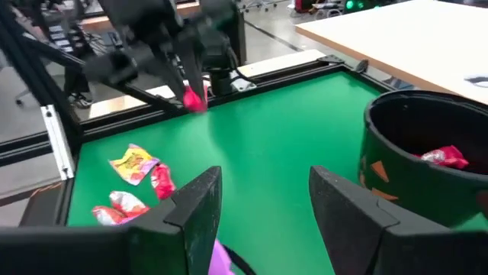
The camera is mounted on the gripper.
Query: If a vertical line through the gripper splits the frame and I delete the piece lacking the red candy at <163, 186>, is it the right or left piece that gets deleted?
Result: Right
Query: Do you disagree or agree: the gripper isn't to the left of the yellow candy packet at <134, 165> in the wrist camera image.
Result: Agree
Query: Suppose the picture is rotated 270 degrees clockwise. Is the red candy at <163, 186> then in the top or bottom half?
Result: Bottom
